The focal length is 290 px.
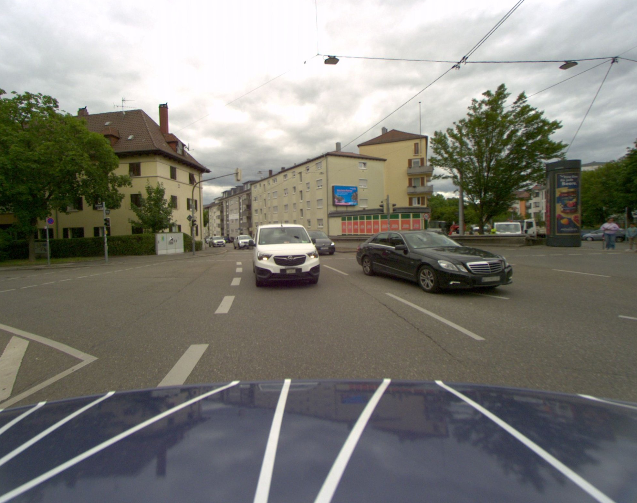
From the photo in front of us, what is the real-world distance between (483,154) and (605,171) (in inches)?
1638

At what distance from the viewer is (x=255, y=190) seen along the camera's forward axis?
65.1m

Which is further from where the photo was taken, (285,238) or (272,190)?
(272,190)

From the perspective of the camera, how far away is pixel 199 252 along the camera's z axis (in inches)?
984

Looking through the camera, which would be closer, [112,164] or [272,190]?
[112,164]

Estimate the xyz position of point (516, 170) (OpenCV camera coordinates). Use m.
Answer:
(12.89, -5.40, 20.63)

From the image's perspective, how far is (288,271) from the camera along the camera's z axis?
8279 millimetres

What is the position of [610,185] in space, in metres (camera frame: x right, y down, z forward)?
(42.12, -9.80, 47.22)

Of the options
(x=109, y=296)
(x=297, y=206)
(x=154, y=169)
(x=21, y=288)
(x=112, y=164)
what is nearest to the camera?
(x=109, y=296)

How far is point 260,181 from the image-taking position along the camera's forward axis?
62.5 m

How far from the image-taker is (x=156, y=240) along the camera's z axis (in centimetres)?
2204

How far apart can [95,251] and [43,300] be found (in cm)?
1824

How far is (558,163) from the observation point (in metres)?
17.6

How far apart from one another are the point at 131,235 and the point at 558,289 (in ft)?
81.2

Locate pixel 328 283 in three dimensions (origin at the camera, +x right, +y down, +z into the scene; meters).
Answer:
(0.25, 0.95, 9.03)

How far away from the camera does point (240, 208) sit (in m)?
76.0

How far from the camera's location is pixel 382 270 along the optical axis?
8715 millimetres

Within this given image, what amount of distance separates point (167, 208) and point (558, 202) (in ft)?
88.3

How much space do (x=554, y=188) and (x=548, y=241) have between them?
304cm

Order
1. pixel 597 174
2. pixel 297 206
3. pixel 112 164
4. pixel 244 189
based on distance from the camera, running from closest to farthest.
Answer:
pixel 112 164
pixel 297 206
pixel 597 174
pixel 244 189

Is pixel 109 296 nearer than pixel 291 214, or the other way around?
pixel 109 296

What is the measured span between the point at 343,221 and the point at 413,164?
1552cm

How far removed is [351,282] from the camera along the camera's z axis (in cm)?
920
